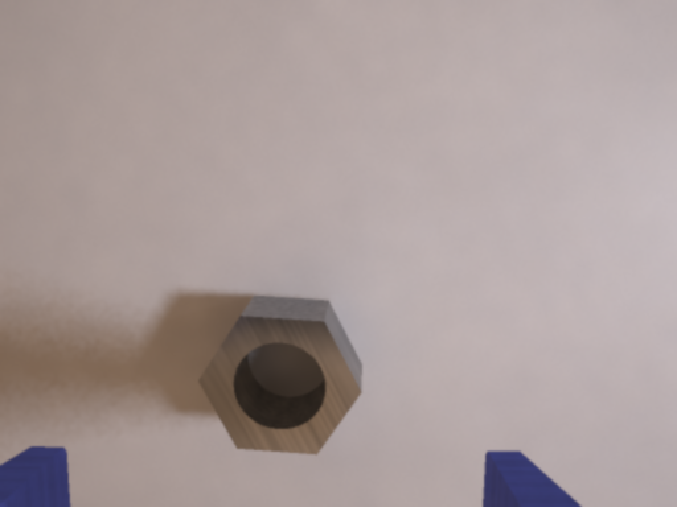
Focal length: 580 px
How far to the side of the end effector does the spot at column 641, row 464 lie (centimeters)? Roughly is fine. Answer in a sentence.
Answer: The off-center distance of the spot at column 641, row 464 from the gripper centerline is 9 cm to the right.
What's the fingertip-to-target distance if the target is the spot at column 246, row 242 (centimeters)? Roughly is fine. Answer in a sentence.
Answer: The distance from the fingertips to the spot at column 246, row 242 is 6 cm.
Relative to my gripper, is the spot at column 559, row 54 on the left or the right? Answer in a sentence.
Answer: Measured against the claw, the spot at column 559, row 54 lies right.
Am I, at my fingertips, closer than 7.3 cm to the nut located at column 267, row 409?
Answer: Yep
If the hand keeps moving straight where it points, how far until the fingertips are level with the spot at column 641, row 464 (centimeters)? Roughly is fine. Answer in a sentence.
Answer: In the pointing direction, the distance still to close between the jaws and the spot at column 641, row 464 is 4 cm.
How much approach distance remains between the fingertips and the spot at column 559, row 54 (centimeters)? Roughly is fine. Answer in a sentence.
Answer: The axial distance from the jaws to the spot at column 559, row 54 is 4 cm.
